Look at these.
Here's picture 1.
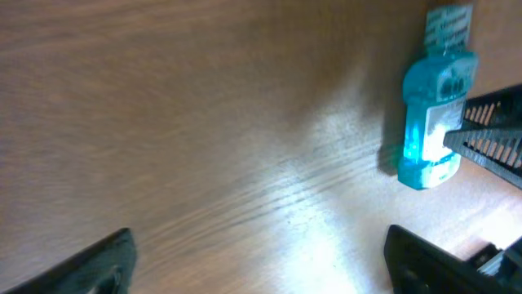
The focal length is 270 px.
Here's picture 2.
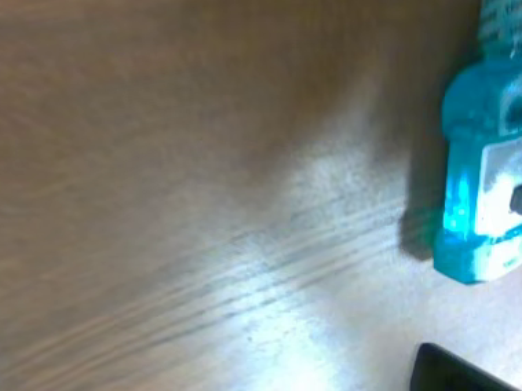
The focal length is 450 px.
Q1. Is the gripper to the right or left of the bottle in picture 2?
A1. left

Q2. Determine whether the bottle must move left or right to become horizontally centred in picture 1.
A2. left

